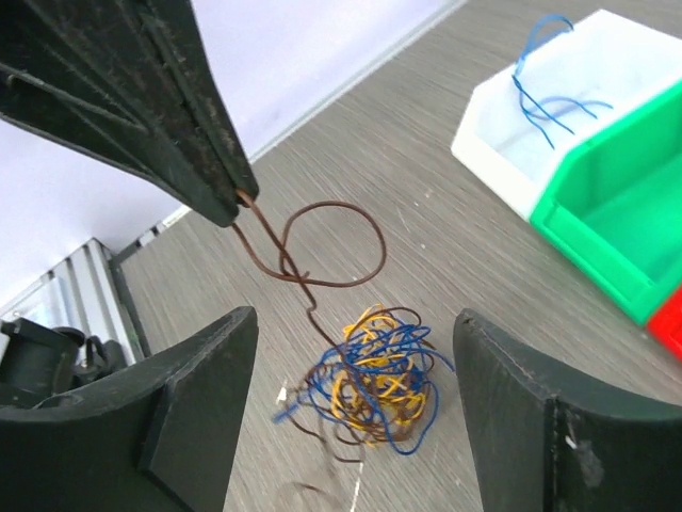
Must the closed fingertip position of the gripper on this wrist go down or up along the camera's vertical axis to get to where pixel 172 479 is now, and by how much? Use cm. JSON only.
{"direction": "down", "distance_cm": 2.1}

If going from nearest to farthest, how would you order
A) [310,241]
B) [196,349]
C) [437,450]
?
[196,349], [437,450], [310,241]

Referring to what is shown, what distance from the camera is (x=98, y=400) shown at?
0.246 ft

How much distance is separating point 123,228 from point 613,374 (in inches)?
25.52

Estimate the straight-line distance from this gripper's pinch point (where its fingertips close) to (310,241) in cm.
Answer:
36.0

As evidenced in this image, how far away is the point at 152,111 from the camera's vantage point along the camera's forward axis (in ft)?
0.393

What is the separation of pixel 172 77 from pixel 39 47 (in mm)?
37

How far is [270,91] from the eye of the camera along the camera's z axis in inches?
27.33

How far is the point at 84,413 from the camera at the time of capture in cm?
6.5

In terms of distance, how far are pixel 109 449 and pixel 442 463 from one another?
0.308 m

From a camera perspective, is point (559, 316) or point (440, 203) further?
point (440, 203)

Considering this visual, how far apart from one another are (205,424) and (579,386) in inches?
3.05

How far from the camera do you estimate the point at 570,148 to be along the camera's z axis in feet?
1.122

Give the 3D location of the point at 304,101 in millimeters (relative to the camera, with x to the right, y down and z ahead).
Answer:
(-57, -243, 732)

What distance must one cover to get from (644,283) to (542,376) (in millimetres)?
267

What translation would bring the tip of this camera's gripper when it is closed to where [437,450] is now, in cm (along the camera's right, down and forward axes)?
(6.7, 12.3, 18.3)

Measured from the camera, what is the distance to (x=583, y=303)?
1.150ft

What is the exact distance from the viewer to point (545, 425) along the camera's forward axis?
0.075 m

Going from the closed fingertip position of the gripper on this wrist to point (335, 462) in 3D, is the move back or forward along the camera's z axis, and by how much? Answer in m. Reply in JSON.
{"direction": "forward", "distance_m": 0.208}

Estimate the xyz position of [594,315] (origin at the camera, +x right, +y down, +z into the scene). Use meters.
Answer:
(0.194, 0.045, 0.342)

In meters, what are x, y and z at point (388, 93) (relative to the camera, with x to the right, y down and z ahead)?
(0.063, -0.214, 0.606)

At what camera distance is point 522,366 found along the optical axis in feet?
0.300

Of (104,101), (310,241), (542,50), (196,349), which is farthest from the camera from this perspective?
(310,241)

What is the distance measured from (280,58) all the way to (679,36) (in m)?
0.493

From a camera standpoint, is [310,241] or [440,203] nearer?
[440,203]

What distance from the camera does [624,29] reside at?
39.5 cm

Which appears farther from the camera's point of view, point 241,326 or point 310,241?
point 310,241
